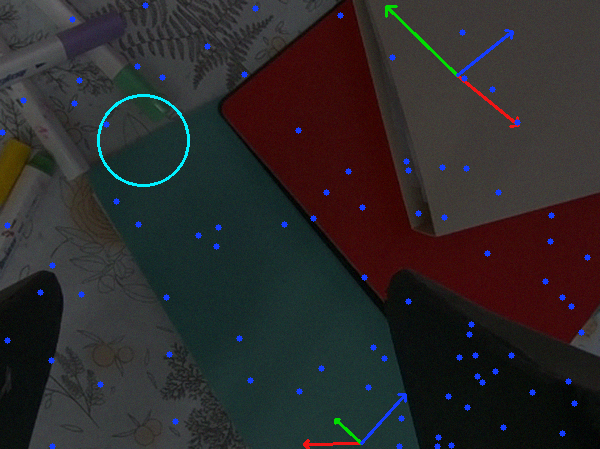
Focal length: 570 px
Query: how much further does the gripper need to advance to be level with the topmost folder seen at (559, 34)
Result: 20.7 centimeters
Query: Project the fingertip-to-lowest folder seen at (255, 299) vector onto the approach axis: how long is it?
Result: 7.8 centimeters
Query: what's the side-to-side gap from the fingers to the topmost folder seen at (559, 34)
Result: right by 19.3 centimeters
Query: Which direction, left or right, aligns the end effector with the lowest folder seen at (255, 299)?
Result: right
